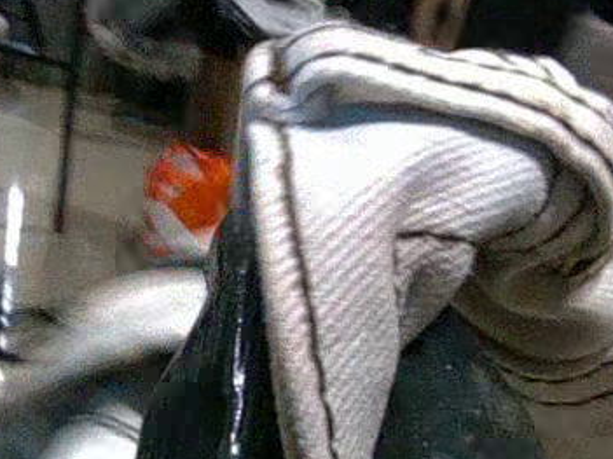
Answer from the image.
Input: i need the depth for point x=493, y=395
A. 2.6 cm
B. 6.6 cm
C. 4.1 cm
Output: B
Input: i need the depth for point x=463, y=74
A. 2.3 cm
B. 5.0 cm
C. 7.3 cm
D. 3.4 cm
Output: C
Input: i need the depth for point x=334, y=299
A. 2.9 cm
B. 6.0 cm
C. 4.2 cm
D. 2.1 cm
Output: B
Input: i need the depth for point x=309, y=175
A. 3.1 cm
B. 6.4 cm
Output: B
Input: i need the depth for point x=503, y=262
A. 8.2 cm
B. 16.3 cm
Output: A
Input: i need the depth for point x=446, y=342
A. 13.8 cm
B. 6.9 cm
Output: B
